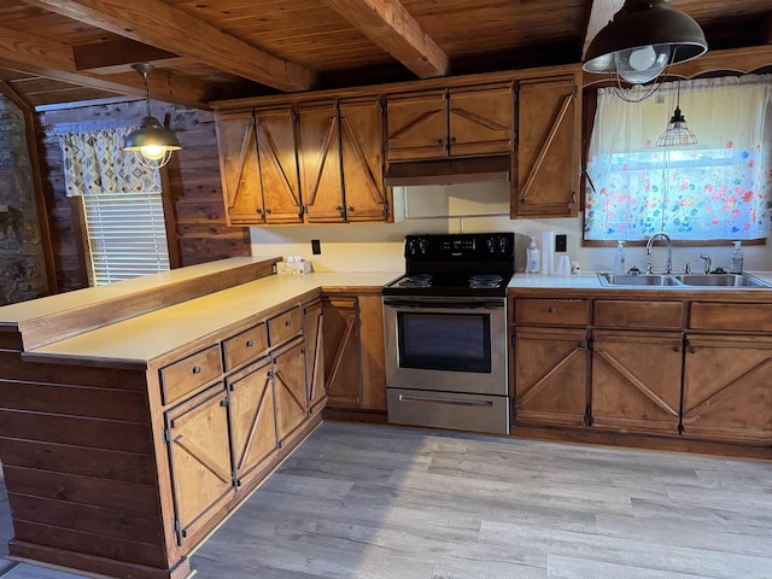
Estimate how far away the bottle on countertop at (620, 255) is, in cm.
343.4
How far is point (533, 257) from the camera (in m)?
3.53
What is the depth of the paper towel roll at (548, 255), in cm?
349.6
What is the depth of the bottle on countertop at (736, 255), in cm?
321.5
